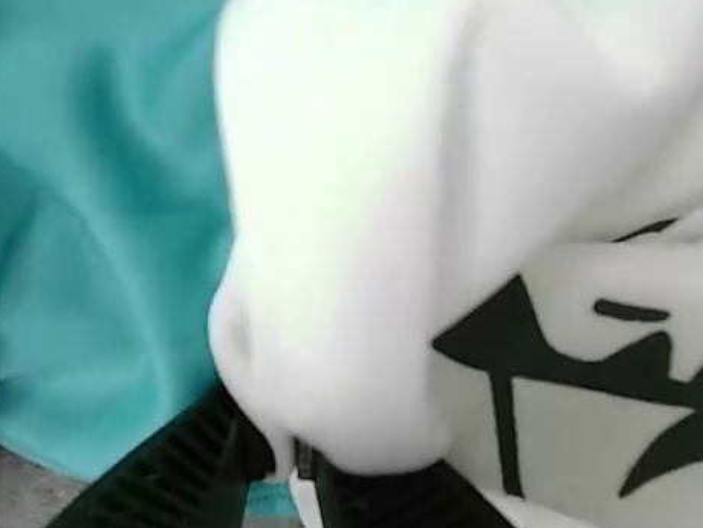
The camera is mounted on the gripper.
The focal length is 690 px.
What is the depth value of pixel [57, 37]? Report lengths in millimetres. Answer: around 99 millimetres
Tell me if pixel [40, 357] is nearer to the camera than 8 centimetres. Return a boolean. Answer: false
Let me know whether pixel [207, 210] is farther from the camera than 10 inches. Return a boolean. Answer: false
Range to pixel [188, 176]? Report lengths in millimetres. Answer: around 106 millimetres
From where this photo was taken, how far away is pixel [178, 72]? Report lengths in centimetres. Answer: around 10.2 centimetres
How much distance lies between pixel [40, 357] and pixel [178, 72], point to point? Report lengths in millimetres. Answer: around 51 millimetres
